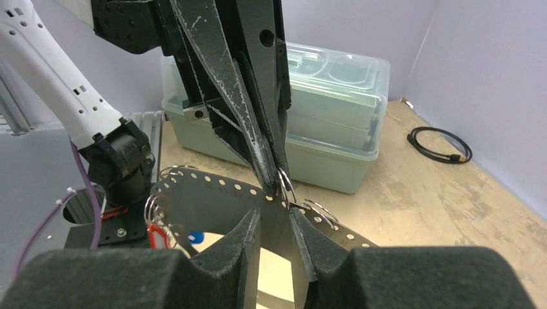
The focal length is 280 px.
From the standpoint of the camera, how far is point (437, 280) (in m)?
0.032

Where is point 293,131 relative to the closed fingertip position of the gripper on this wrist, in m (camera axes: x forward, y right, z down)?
(0.355, 0.028, -0.074)

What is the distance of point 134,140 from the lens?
1.404 feet

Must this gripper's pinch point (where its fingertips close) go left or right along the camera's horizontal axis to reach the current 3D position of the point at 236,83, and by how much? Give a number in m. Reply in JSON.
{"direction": "left", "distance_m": 0.020}

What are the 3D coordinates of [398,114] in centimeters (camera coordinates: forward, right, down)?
(82.0, 35.1, -12.8)

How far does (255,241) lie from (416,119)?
0.819 meters

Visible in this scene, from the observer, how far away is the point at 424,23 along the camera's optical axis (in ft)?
2.553

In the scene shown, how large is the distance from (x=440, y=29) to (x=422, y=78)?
0.137 metres

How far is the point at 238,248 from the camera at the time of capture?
8.7 centimetres

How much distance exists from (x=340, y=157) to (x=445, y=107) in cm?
47.2

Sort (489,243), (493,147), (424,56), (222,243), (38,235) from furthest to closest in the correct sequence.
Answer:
(424,56) → (493,147) → (489,243) → (38,235) → (222,243)

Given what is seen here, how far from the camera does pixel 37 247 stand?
0.420 meters

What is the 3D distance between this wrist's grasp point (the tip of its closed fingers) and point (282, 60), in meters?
0.099

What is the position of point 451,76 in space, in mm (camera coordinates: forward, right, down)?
(734, 458, -216)

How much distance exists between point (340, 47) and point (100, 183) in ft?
2.130

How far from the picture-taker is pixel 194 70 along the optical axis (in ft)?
0.561

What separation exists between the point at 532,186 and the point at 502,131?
0.426 feet

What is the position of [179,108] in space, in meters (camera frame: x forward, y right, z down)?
(0.554, -0.197, -0.099)

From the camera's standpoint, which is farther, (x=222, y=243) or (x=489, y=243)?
(x=489, y=243)

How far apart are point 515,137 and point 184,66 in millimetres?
711

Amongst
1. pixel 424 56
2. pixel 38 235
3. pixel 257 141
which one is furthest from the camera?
pixel 424 56

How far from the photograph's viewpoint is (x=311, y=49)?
555 mm

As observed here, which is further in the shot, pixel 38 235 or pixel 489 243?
pixel 489 243

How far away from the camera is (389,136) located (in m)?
0.721

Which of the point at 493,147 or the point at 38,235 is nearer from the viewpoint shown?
the point at 38,235

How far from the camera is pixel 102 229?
444 mm

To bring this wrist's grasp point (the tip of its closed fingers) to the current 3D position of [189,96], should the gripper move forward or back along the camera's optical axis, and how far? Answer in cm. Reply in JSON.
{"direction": "forward", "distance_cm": 4.8}
